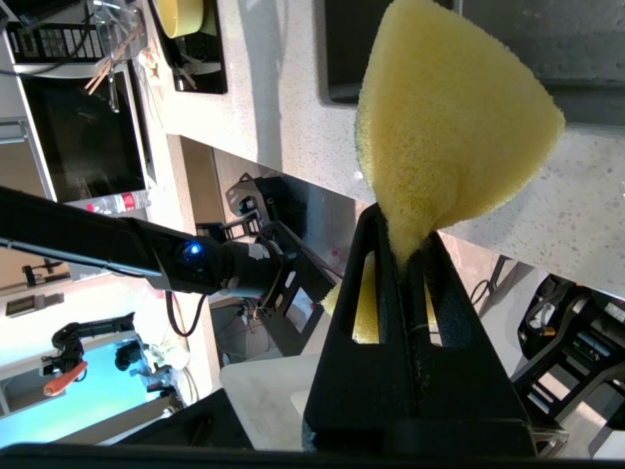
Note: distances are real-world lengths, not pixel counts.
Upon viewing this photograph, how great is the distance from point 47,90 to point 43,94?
0.014 m

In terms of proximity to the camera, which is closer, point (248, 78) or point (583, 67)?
point (583, 67)

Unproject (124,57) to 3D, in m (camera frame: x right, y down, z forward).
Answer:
(-0.476, -0.451, 1.116)

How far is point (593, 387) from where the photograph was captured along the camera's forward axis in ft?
2.672

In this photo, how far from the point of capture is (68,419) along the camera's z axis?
4680 millimetres

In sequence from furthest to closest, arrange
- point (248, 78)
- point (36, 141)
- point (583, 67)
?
1. point (36, 141)
2. point (248, 78)
3. point (583, 67)

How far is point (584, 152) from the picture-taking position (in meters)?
0.243

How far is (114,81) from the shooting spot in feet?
4.085

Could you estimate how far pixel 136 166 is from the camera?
4.652 feet

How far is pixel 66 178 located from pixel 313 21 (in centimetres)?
112.7

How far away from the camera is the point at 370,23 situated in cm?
49.3

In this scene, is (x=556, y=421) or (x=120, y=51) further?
(x=120, y=51)

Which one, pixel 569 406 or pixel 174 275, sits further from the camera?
pixel 569 406

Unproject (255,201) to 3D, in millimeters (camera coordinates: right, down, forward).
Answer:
(-308, -183, 2364)

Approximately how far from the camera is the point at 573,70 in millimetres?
419

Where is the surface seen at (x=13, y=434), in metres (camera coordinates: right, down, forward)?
(-2.981, 2.011, 4.492)

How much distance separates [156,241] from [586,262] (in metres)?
0.484

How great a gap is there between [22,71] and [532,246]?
1.306 meters

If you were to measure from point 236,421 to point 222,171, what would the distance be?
3328mm

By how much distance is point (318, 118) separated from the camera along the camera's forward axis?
1.632ft

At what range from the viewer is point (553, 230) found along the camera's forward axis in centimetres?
27.3

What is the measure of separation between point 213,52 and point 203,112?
14.9 cm

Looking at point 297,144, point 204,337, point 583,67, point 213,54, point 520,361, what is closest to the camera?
point 583,67
